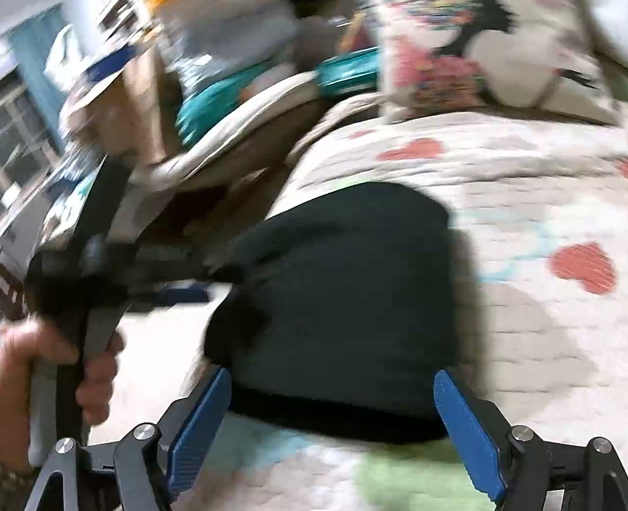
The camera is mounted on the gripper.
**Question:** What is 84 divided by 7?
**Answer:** 12

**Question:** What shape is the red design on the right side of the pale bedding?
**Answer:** It is shaped like a heart.

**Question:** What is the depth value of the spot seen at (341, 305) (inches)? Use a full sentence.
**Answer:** From the viewpoint of this photo, the spot seen at (341, 305) is 7.4 inches away.

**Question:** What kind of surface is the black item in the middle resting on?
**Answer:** It is resting on a pale, quilted cover with colourful designs.

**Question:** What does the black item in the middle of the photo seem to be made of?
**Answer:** It seems to be made of soft fabric.

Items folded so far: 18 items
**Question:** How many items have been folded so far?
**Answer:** So far, 18 items have been folded.

